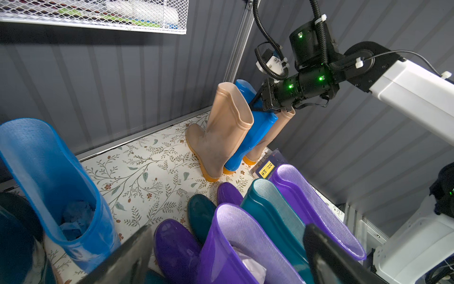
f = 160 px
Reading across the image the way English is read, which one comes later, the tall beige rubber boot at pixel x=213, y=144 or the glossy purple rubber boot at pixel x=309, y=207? the glossy purple rubber boot
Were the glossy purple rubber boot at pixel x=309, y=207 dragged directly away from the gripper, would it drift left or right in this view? right
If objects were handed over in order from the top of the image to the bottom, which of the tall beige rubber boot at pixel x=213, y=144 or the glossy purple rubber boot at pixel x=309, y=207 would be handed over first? the tall beige rubber boot
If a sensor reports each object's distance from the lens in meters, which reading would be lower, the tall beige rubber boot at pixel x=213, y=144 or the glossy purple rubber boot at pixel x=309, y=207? the glossy purple rubber boot
